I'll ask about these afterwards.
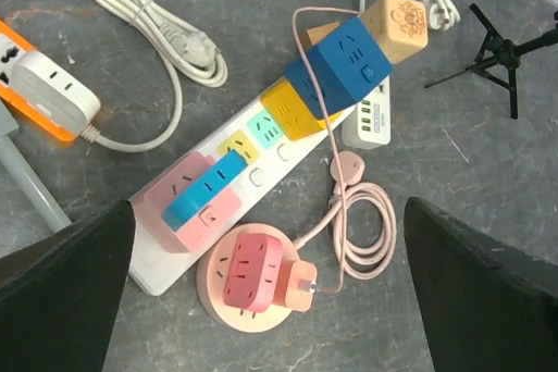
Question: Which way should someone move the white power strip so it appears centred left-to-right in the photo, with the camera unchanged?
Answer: Right

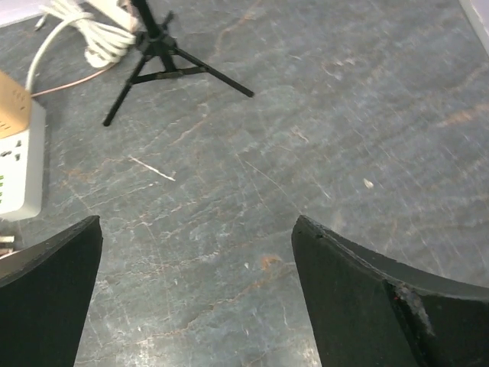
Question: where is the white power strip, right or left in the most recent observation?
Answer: Left

